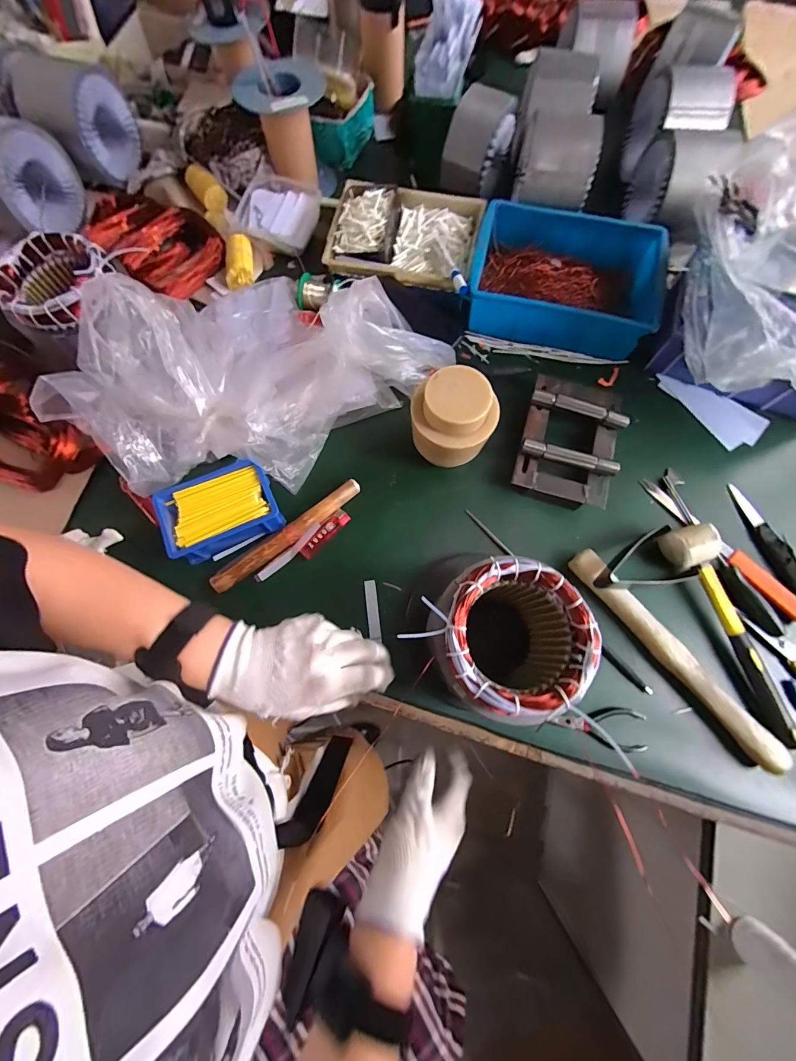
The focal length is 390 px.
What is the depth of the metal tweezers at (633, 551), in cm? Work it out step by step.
Opposite edges: (598, 586), (697, 572)
Real span parallel to the image plane ≈ 13.3 cm
Span in the image = √((697 − 598)² + (586 − 572)²) = 100 px
Depth = focal length × real span / span in the image = 390 × 13.3 / 100 = 51.9 cm
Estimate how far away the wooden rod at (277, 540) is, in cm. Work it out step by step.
Opposite edges: (213, 590), (359, 485)
Real span parallel to the image plane ≈ 25.0 cm
Span in the image = √((359 − 213)² + (590 − 485)²) = 180 px
Depth = focal length × real span / span in the image = 390 × 25.0 / 180 = 54.2 cm
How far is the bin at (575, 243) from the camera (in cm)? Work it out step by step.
Opposite edges: (471, 265), (665, 298)
Real span parallel to the image plane ≈ 33.0 cm
Span in the image = √((665 − 471)² + (298 − 265)²) = 197 px
Depth = focal length × real span / span in the image = 390 × 33.0 / 197 = 65.3 cm
